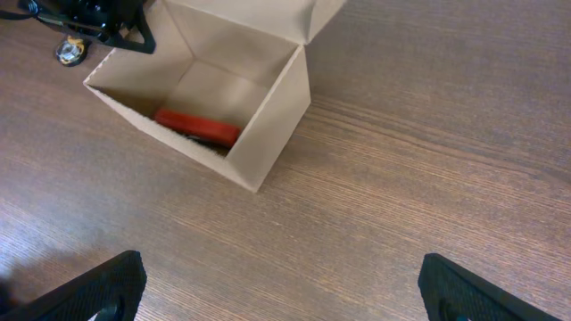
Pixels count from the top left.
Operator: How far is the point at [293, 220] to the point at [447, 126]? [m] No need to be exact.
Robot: roughly 0.21 m
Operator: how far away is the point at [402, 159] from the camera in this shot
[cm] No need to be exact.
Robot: roughly 32 cm
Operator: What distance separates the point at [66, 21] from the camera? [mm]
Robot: roughly 248 mm
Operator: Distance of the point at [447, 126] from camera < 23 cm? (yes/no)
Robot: no
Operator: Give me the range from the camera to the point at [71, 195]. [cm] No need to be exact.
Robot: roughly 37 cm
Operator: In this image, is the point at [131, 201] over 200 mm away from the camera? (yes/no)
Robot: yes
